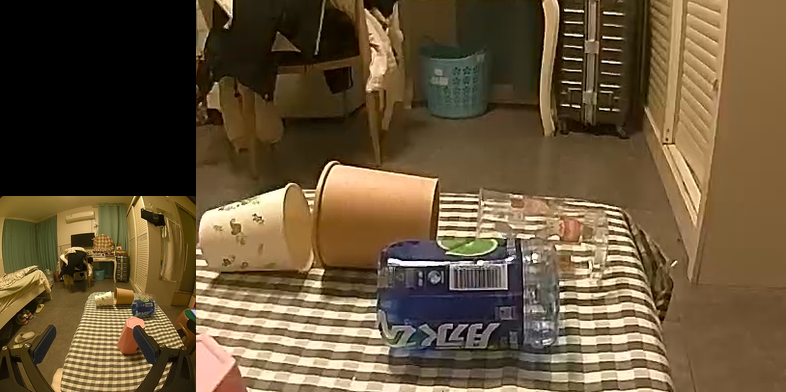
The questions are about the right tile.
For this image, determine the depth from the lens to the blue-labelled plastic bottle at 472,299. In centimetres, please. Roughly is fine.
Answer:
I'd estimate 35cm.
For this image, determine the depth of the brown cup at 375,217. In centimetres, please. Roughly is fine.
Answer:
I'd estimate 44cm.
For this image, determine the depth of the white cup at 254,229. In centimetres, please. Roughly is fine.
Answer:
I'd estimate 44cm.
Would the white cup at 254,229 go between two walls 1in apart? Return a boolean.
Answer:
false
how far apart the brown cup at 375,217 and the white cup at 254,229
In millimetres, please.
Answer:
About 97mm.
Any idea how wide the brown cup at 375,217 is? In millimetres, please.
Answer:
That'd be about 92mm.
